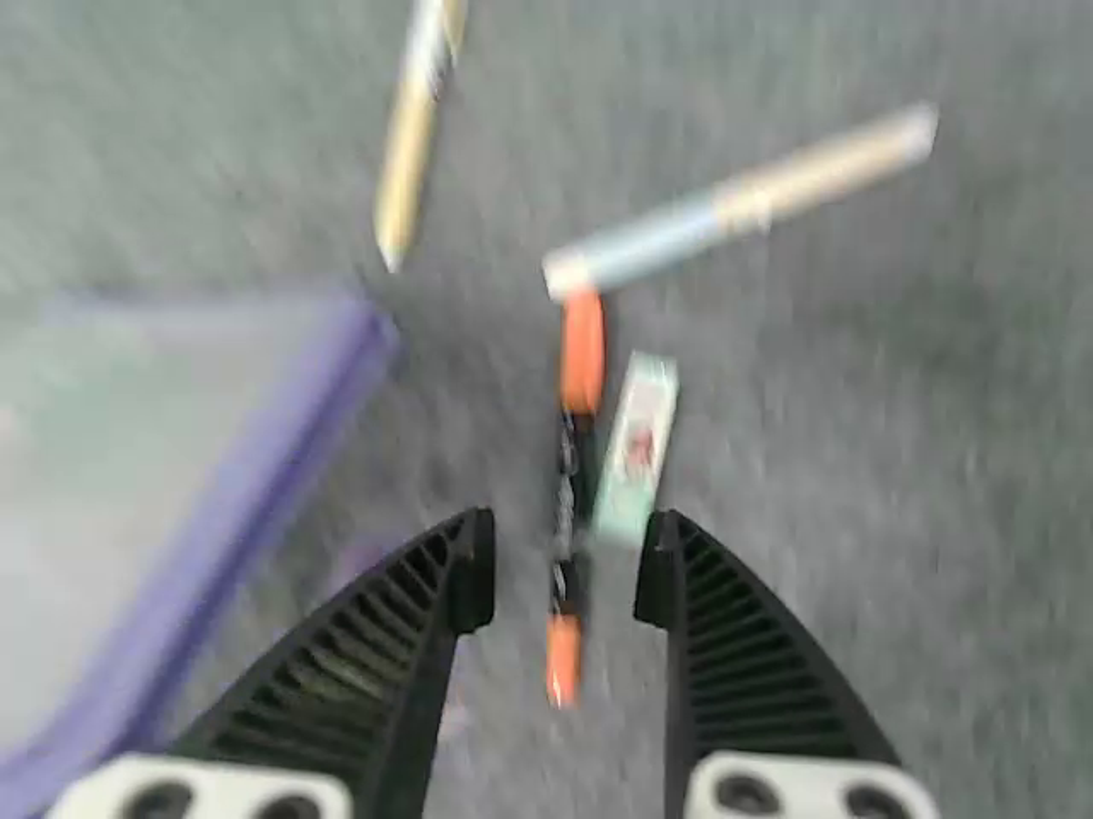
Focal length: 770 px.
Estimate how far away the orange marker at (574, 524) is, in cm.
25.8
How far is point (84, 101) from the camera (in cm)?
30.1
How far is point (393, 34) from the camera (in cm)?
29.4
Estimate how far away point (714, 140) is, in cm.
27.6
